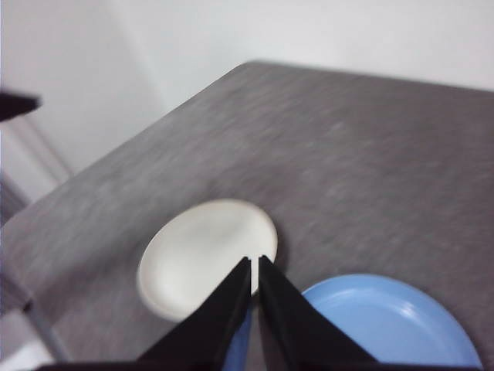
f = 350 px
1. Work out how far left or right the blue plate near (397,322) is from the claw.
right: 15.5 centimetres
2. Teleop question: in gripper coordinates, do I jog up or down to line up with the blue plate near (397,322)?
down
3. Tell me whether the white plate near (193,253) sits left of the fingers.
yes
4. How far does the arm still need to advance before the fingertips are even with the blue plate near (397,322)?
19.3 centimetres
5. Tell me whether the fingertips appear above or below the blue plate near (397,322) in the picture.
above
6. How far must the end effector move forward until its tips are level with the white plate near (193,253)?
34.3 centimetres
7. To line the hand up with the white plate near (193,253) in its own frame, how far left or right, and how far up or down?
left: 8.9 centimetres; down: 21.2 centimetres
